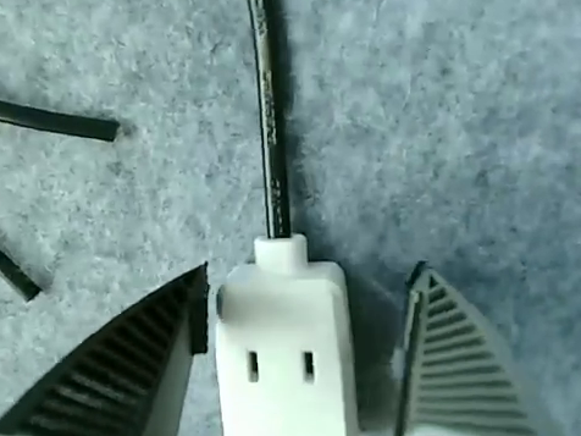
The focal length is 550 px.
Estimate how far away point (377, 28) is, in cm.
11.5
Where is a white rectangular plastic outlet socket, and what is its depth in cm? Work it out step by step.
Pixel: (286, 391)
Edges: (218, 373), (353, 362)
Span in pixels = sqrt((353 - 218)**2 + (373 - 362)**2) = 135 px
Real span ~ 3.0 cm
Distance = focal length * real span / span in pixels = 550 * 3.0 / 135 = 12.2 cm
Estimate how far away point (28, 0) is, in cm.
12.8
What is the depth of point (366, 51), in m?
0.12
